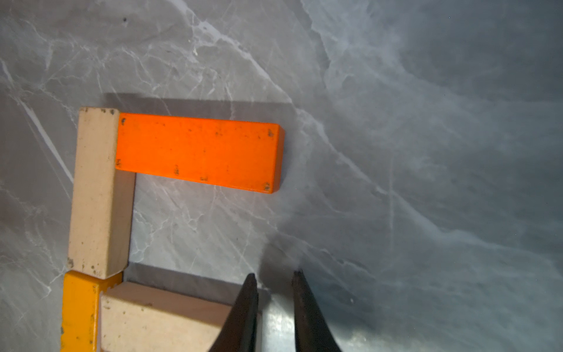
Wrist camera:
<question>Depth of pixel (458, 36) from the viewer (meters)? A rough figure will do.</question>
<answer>Roughly 0.08 meters from the viewpoint.</answer>
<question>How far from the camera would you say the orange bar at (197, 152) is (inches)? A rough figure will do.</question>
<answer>Approximately 4 inches.</answer>
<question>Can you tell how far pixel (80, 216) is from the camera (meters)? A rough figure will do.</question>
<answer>0.11 meters or so.</answer>
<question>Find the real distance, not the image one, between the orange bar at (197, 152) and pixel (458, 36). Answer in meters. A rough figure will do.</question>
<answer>Somewhere around 0.12 meters.</answer>
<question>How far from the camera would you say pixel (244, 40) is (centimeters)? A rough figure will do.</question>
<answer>Maybe 10 centimeters.</answer>
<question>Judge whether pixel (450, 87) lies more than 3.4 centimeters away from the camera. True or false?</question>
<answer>true</answer>
